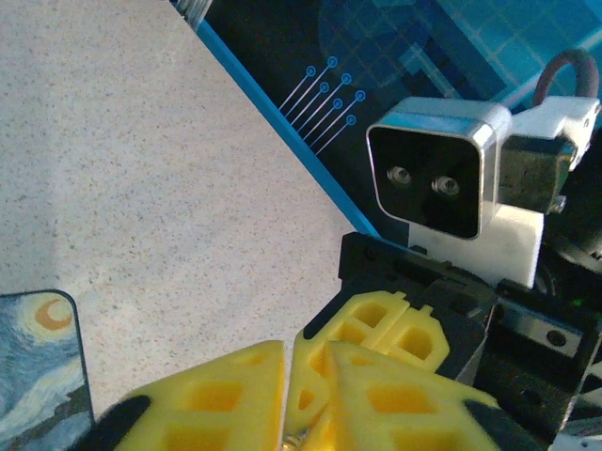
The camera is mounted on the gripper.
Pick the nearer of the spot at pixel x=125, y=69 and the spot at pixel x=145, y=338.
spot at pixel x=145, y=338
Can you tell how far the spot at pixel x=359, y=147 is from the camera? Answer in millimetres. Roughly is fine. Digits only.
640
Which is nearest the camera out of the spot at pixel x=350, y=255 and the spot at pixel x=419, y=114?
spot at pixel x=419, y=114
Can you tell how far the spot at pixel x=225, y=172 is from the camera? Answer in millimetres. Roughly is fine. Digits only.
504
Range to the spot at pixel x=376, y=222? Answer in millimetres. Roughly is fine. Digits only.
677
